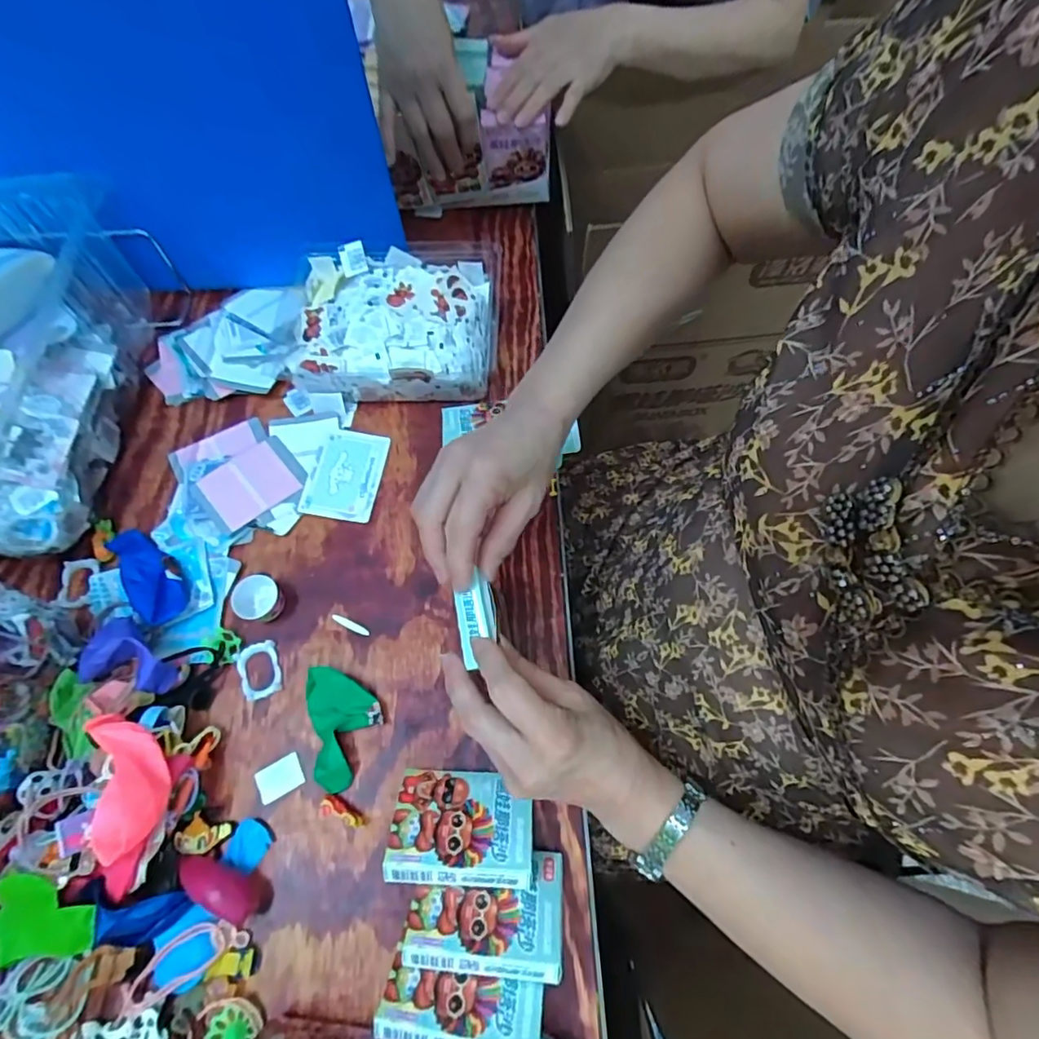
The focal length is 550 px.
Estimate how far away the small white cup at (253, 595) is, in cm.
44.9
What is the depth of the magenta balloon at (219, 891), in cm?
37.1
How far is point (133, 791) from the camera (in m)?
0.36
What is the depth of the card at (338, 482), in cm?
51.3
